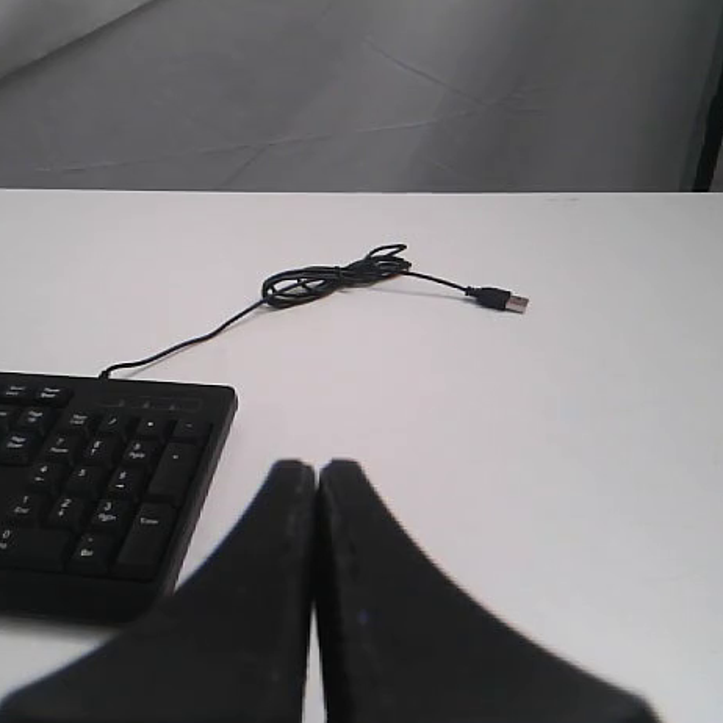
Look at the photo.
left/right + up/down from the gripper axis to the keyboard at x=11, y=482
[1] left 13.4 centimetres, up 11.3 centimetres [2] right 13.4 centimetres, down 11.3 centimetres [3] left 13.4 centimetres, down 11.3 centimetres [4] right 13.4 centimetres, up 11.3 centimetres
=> 3
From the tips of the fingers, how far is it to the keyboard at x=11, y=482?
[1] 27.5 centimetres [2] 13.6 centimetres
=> 1
